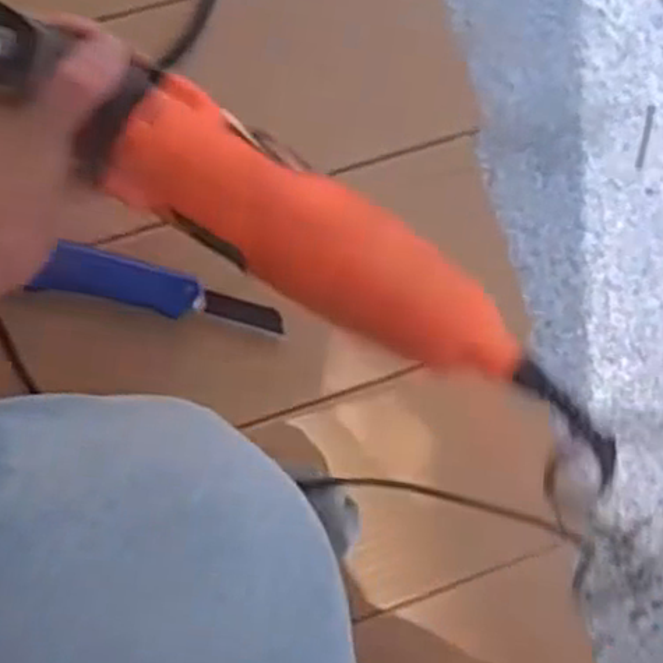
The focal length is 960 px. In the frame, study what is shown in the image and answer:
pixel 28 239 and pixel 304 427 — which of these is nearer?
pixel 28 239

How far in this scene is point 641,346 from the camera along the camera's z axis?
75.0cm

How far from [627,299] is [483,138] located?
168 mm

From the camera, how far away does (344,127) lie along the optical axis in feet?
2.239

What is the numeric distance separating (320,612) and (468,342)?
0.220m

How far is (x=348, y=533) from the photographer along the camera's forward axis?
64.0 cm

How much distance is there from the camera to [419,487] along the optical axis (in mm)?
684

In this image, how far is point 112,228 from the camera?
0.642 m

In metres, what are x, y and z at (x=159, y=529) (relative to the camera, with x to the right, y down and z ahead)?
(-0.034, 0.039, 0.194)

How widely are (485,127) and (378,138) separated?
0.313ft

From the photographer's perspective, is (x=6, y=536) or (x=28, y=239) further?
(x=28, y=239)

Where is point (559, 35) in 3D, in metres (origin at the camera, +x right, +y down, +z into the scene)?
(0.178, -0.232, 0.743)

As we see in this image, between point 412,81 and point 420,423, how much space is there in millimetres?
245

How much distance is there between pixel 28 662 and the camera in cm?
17.7

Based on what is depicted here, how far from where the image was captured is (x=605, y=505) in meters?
0.741

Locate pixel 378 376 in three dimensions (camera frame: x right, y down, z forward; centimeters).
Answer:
(3.4, 3.1, 68.4)

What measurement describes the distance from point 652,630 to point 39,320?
19.84 inches

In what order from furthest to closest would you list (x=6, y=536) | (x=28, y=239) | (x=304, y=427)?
(x=304, y=427)
(x=28, y=239)
(x=6, y=536)

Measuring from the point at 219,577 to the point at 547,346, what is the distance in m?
0.578

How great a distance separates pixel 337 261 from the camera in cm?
42.6

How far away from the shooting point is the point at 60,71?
428 mm

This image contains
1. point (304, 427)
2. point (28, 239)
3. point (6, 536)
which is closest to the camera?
point (6, 536)

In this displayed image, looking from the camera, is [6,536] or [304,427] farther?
[304,427]
